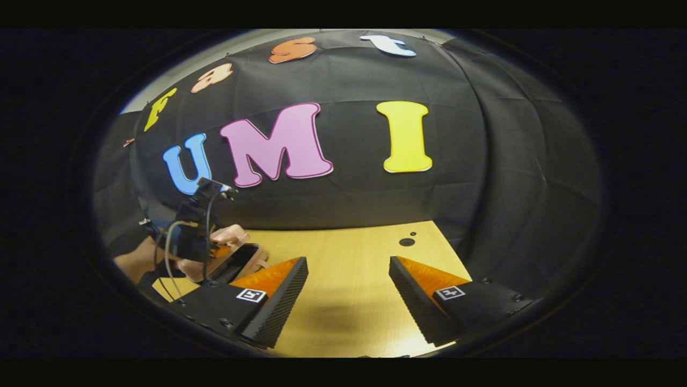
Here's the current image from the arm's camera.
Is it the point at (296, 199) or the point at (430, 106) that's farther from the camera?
the point at (296, 199)

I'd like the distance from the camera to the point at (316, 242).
roughly 0.565 metres

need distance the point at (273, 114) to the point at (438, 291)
roughly 0.550 metres

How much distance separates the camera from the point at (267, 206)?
roughly 0.572 metres

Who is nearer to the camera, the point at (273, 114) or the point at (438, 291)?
the point at (438, 291)

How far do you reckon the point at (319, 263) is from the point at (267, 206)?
roughly 0.313 metres

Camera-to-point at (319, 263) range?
roughly 0.468 metres

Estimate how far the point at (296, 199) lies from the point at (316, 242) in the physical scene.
roughly 0.187 metres

